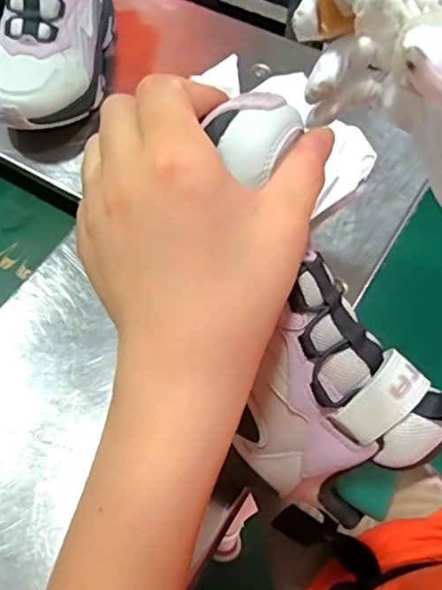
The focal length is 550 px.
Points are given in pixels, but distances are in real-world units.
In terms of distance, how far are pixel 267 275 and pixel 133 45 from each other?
49.4 cm

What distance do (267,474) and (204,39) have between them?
0.487 metres

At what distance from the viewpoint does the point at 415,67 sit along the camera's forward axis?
203 millimetres

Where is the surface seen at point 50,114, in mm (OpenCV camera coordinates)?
(-154, -162, 492)

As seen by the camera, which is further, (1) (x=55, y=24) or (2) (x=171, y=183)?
(1) (x=55, y=24)

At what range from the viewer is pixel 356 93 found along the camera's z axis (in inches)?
11.95

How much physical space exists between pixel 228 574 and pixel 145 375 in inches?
32.42

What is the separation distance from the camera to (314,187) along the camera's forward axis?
229 millimetres

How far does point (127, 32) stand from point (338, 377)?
1.675 feet

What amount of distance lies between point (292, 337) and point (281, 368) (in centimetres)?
1.7

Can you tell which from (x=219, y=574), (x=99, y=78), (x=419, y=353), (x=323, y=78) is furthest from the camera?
(x=419, y=353)

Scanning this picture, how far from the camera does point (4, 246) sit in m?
0.499

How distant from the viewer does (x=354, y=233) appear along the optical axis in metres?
0.481

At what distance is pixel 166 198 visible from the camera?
0.630ft

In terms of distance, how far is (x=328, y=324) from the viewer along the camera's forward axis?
258 mm

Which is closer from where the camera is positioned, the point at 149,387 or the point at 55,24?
the point at 149,387

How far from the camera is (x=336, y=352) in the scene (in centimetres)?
25.9

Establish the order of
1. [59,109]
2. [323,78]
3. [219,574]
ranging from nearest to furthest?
[323,78]
[59,109]
[219,574]

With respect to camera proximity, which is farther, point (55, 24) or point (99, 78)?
point (99, 78)

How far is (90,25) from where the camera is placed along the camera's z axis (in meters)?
0.531

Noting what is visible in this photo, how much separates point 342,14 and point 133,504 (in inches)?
9.58

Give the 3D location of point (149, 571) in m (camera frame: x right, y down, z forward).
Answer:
(-0.027, 0.103, 0.198)

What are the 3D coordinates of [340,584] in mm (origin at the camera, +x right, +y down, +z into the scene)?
(96, 233, 442)
